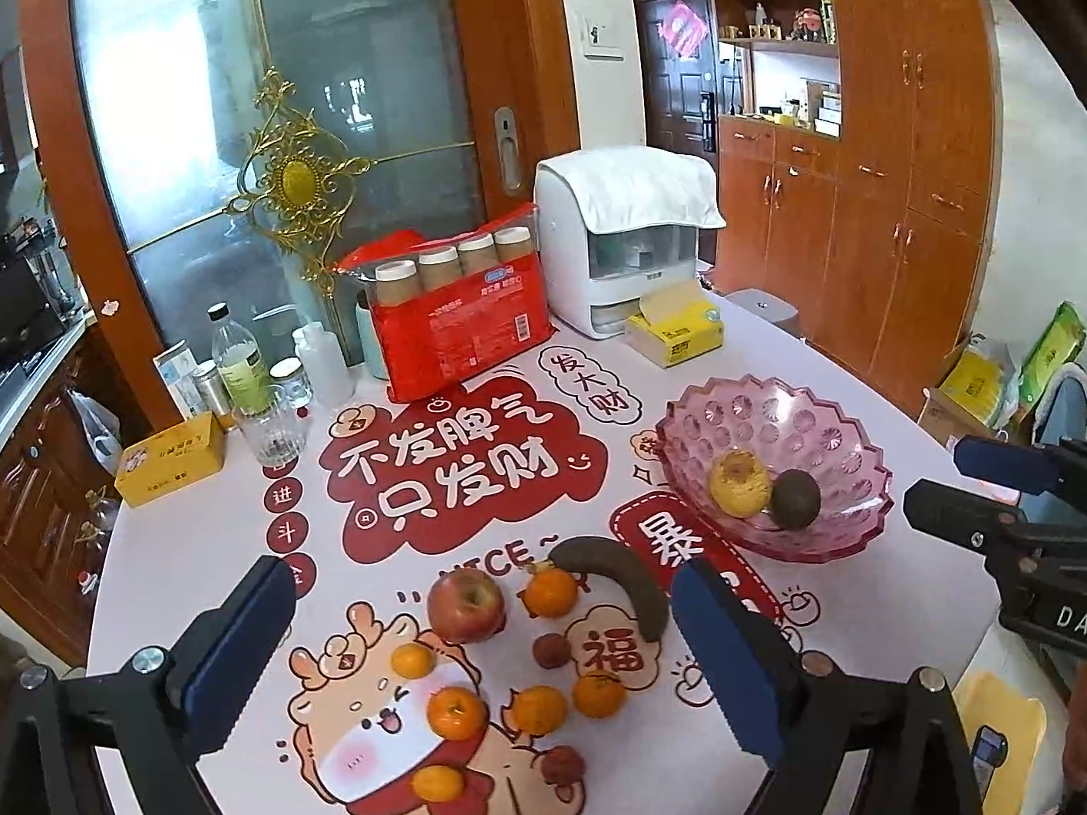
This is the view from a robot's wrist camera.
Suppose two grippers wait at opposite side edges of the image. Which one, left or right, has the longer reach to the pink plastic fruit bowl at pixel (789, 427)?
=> left
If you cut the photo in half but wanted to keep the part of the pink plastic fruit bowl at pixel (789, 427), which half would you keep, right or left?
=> right
